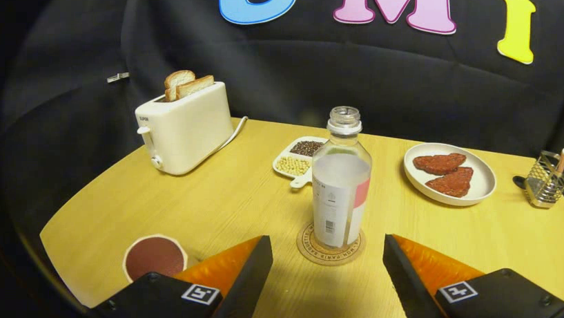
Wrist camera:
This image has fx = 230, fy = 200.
The depth of the round coaster at (331,247) is 26.3 centimeters.
Between the spot at (429,163) and the spot at (270,304), the one more in the foreground is the spot at (270,304).
The spot at (375,11) is at a depth of 42.9 centimeters.
